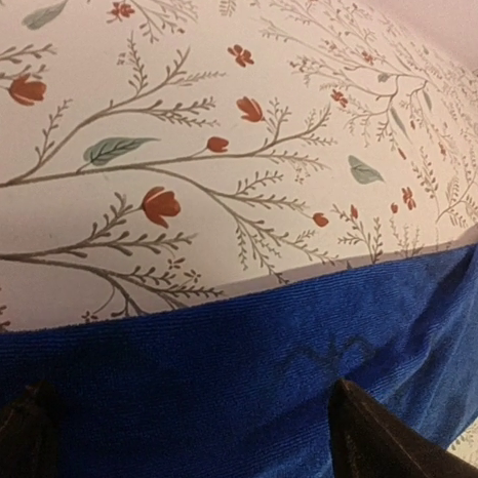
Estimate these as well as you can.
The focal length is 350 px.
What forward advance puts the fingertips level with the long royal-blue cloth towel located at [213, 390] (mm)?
15 mm
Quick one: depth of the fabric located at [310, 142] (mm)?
178 mm
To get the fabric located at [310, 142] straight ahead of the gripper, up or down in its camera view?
Up
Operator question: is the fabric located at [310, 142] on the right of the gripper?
Yes
